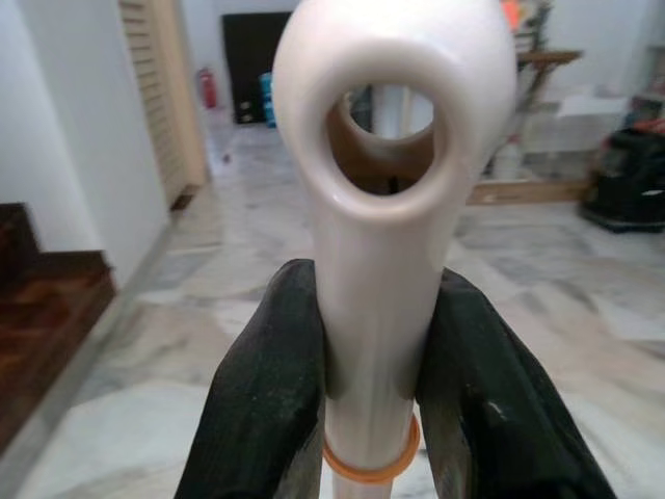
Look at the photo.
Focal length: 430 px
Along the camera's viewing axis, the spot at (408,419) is 98 millimeters out.
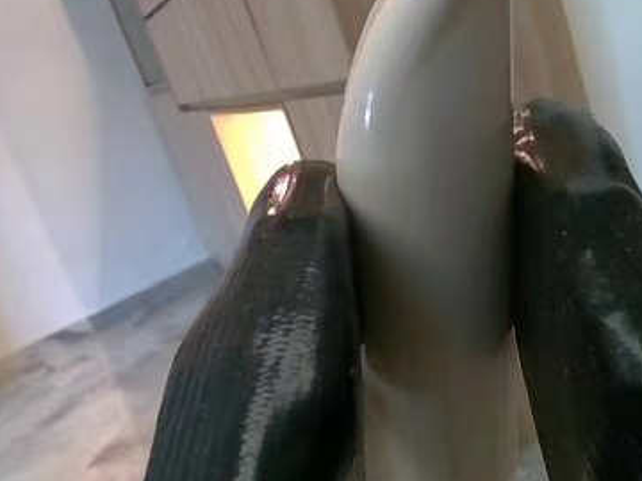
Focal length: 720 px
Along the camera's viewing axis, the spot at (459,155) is 76 millimeters out.
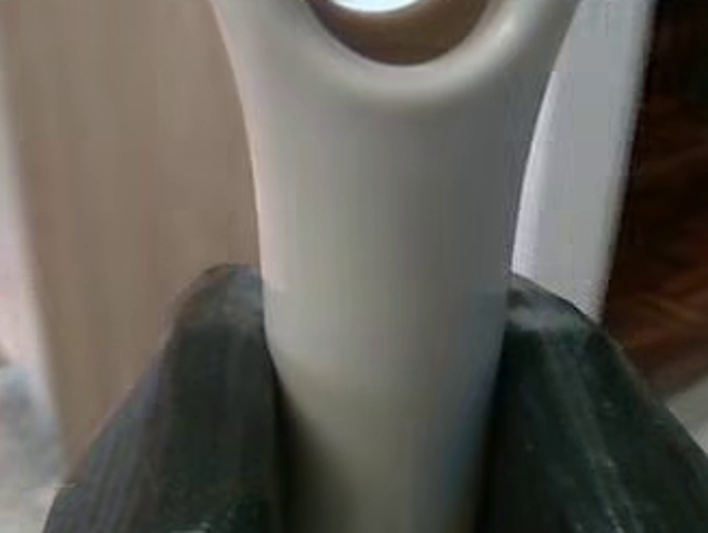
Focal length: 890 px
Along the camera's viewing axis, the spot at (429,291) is 66 millimeters out.
